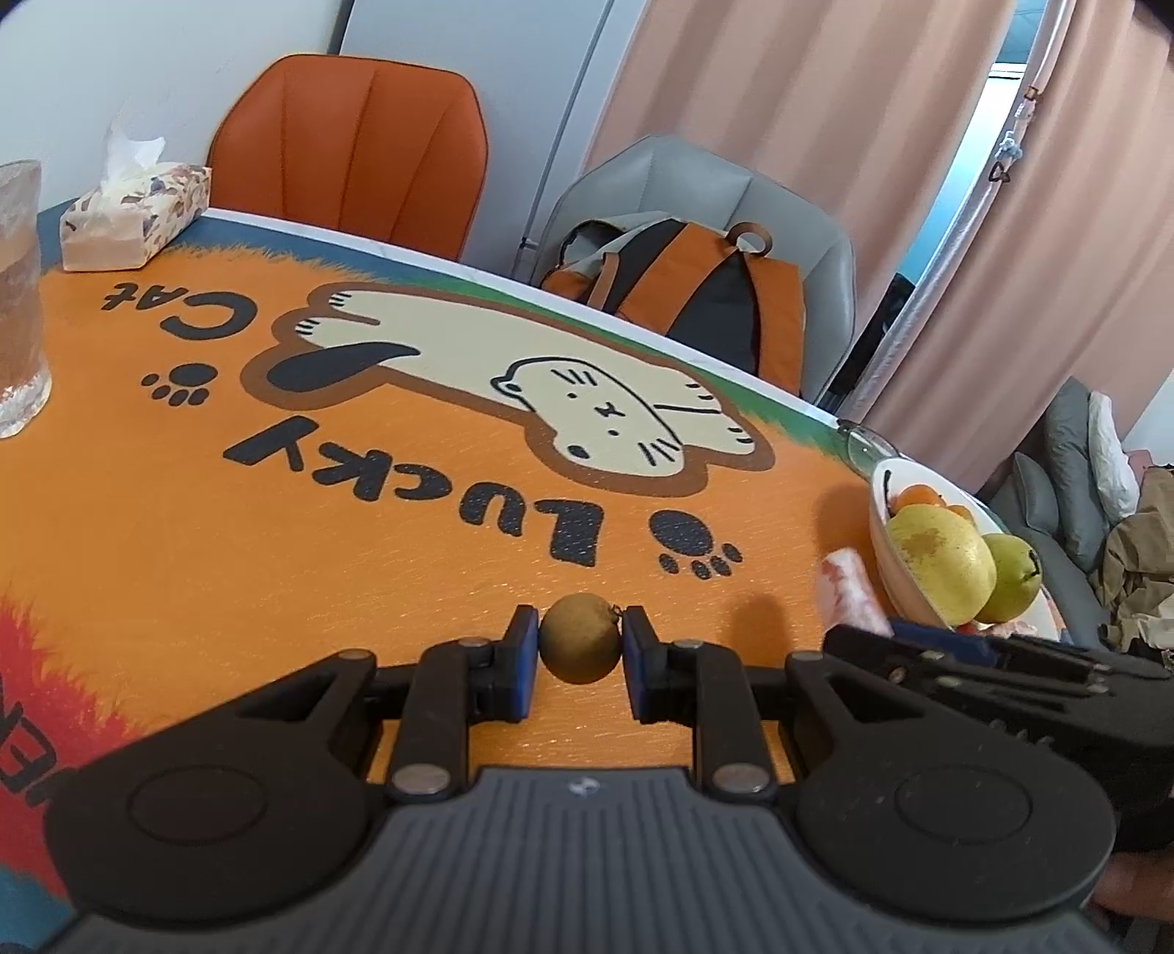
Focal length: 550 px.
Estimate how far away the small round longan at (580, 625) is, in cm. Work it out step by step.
True size ≈ 2.5 cm
Opposite edges: (580, 593), (580, 685)
Size in pixels = 685 - 593 = 92 px
Distance = focal length * true size / size in pixels = 550 * 2.5 / 92 = 14.9 cm
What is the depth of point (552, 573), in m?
0.231
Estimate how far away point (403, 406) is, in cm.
27.6
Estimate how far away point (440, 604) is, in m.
0.200
